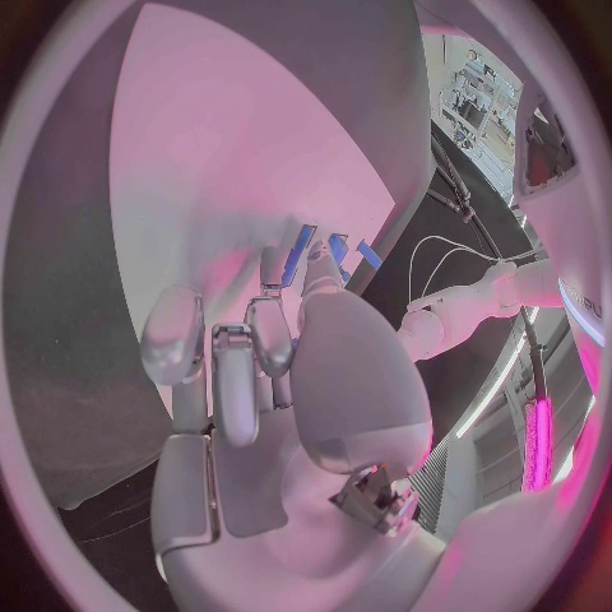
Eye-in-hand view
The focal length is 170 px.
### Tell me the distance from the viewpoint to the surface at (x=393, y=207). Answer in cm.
30.0 centimetres or so.

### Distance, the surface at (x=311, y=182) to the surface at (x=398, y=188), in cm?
Approximately 24.0 centimetres.

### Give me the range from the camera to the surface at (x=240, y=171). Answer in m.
The surface at (x=240, y=171) sits about 0.076 metres away.

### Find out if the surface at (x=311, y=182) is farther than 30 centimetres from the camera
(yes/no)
No.

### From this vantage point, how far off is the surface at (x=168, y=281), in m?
0.082 metres or so.

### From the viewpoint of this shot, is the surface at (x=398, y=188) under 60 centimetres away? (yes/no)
Yes.

